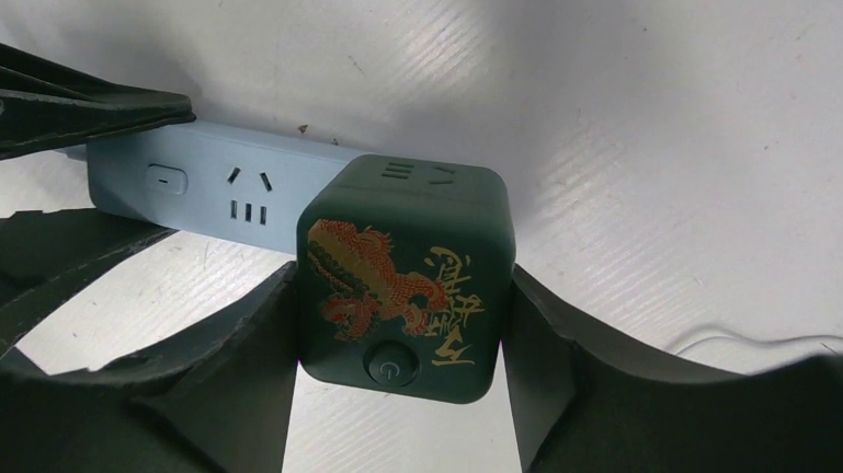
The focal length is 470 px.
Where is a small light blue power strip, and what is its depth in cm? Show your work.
Location: (220, 182)
Opposite edges: (209, 235), (230, 127)
Size in pixels = √((230 - 209)² + (235 - 127)²) = 110 px
Real size ≈ 4.4 cm
Depth = focal length · real size / size in pixels = 470 · 4.4 / 110 = 18.8 cm
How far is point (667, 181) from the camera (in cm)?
18.6
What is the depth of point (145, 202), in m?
0.189
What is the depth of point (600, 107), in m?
0.181
